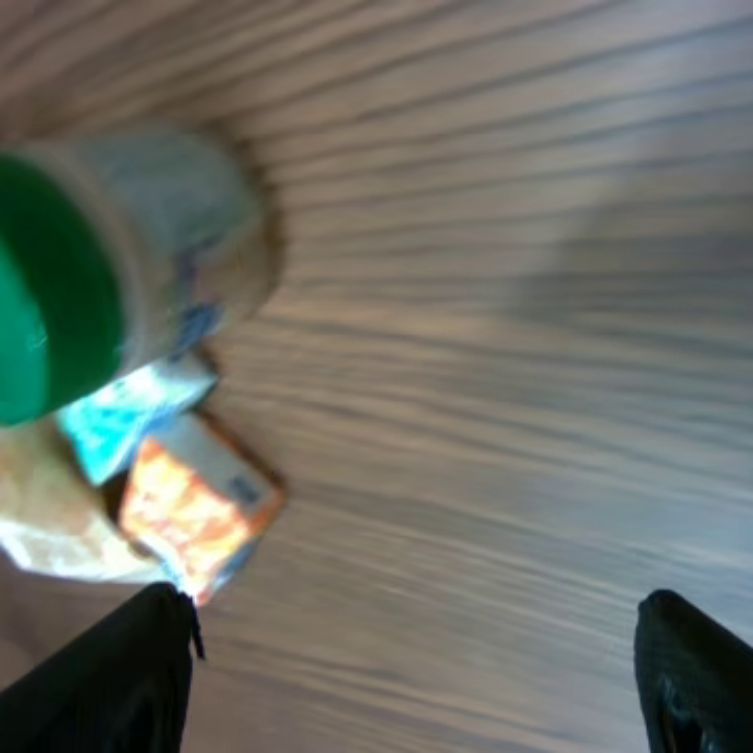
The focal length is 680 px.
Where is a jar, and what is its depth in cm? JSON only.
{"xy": [65, 254], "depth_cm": 15.3}
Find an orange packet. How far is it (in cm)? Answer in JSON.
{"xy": [206, 498], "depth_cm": 24.6}
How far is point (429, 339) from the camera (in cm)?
20.4
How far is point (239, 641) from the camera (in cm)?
33.3
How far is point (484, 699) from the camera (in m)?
0.261
